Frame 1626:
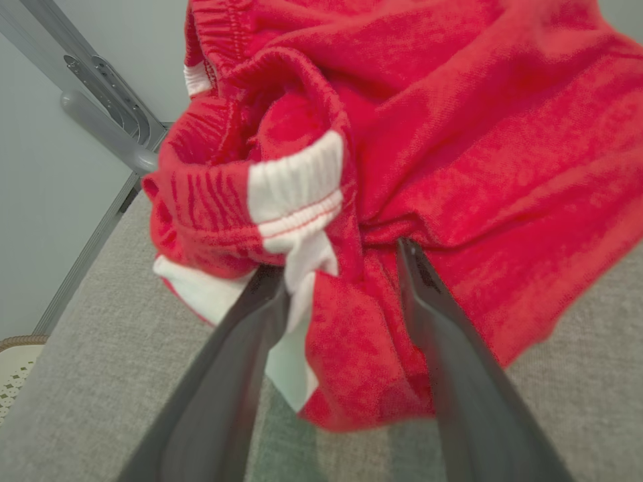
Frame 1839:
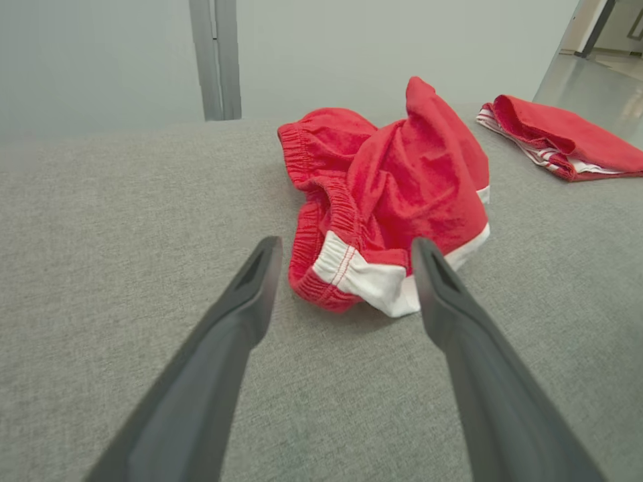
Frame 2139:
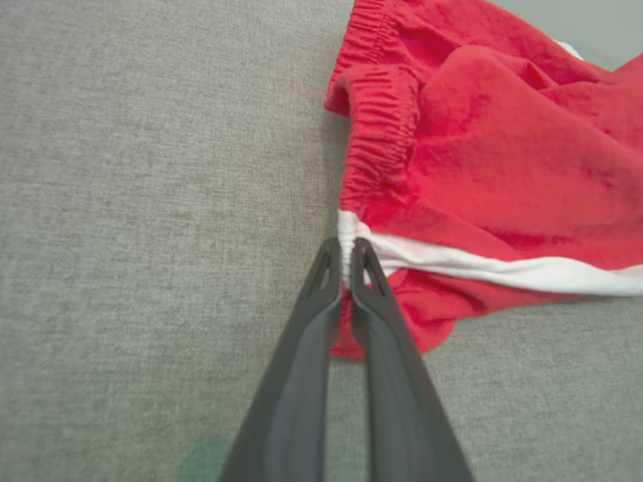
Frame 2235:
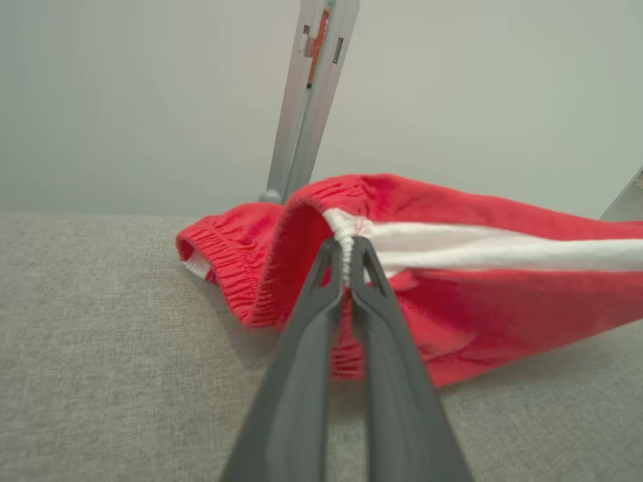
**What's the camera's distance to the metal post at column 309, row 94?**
It's 49.8 cm away.

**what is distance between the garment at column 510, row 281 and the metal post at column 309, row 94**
Roughly 46.1 cm in a straight line.

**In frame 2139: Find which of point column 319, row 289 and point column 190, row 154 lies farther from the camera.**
Point column 190, row 154 is more distant.

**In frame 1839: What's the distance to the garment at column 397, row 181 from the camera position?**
About 21.5 cm.

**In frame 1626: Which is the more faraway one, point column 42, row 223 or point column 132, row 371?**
Point column 42, row 223 is the farther one.

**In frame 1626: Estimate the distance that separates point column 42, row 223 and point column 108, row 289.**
Somewhere around 49.9 cm.

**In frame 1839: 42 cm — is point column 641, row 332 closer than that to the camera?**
yes

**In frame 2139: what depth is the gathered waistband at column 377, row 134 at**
10.5 cm or so.

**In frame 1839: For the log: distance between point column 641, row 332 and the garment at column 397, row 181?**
Estimated: 21.1 cm.

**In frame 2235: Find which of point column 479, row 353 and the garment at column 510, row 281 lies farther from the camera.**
Point column 479, row 353 sits farther back.

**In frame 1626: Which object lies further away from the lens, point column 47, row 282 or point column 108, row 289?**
My answer is point column 47, row 282.

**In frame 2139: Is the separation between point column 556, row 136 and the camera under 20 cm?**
yes

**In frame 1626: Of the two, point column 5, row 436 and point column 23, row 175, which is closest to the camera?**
Point column 5, row 436 is closer.

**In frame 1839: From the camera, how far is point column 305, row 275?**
That's 16.4 cm.

